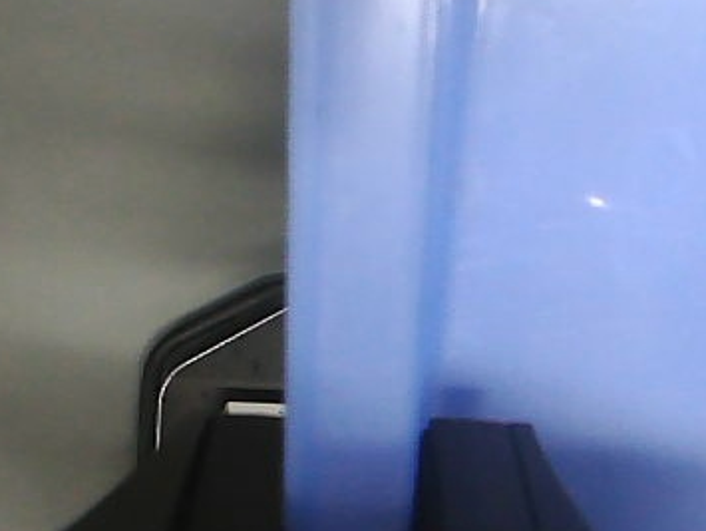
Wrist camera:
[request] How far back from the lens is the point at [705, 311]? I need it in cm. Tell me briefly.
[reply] The z-distance from the camera to the point at [705, 311] is 13.9 cm.
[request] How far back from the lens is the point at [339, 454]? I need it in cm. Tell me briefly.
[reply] The z-distance from the camera to the point at [339, 454] is 10.4 cm.
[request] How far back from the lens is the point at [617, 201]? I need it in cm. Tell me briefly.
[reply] The z-distance from the camera to the point at [617, 201] is 13.6 cm.
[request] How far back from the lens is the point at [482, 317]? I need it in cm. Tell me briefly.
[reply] The z-distance from the camera to the point at [482, 317] is 13.9 cm.
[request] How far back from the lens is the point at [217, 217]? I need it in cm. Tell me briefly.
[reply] The z-distance from the camera to the point at [217, 217] is 98.7 cm.
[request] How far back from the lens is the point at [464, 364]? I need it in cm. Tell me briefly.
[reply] The z-distance from the camera to the point at [464, 364] is 13.9 cm.
